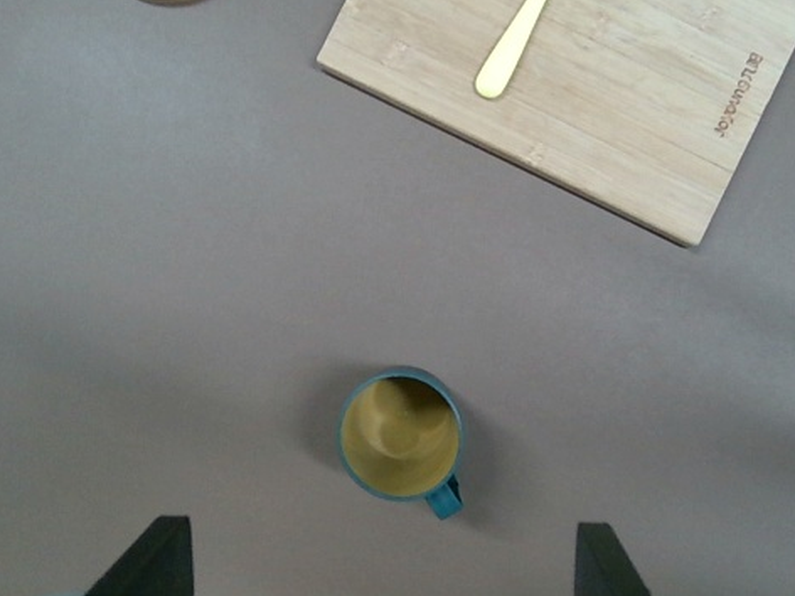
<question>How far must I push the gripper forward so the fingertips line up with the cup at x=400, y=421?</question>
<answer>13.4 inches</answer>
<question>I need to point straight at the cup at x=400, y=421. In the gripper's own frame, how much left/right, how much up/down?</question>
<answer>left 0.4 inches / down 2.1 inches</answer>
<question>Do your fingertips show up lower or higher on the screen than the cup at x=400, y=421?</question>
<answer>lower</answer>
